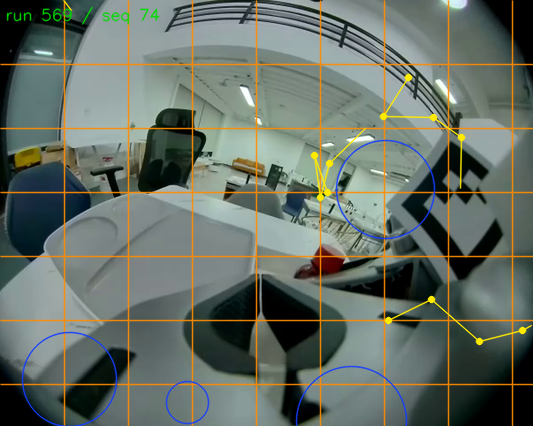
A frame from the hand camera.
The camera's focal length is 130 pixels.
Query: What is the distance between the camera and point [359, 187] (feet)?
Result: 15.9 ft
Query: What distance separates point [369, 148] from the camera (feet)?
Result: 11.8 ft
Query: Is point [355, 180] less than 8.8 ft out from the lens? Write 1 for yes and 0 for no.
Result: 0
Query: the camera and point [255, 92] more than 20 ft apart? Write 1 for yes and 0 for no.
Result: 0
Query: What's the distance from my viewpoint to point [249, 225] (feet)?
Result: 1.3 ft
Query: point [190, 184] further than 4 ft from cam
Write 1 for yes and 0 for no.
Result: 1
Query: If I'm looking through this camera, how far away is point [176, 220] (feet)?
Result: 0.6 ft
